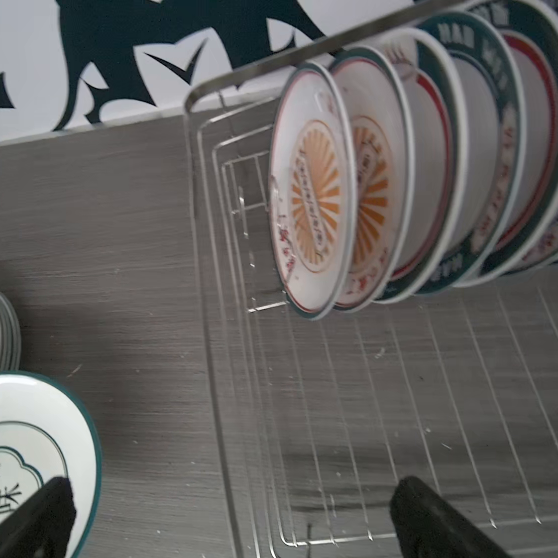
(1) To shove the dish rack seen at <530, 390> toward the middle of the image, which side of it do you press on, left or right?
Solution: right
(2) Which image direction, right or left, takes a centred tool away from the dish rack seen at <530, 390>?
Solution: left
